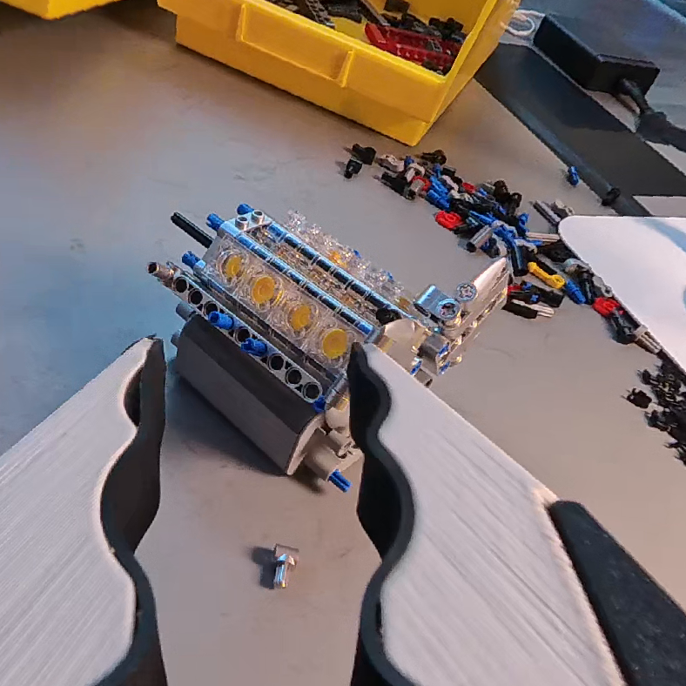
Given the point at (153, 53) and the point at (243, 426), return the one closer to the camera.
the point at (243, 426)

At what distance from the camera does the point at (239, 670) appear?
approximately 199 mm

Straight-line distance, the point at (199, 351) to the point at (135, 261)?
approximately 91 mm

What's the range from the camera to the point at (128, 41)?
approximately 502 mm

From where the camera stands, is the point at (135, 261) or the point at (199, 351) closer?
the point at (199, 351)

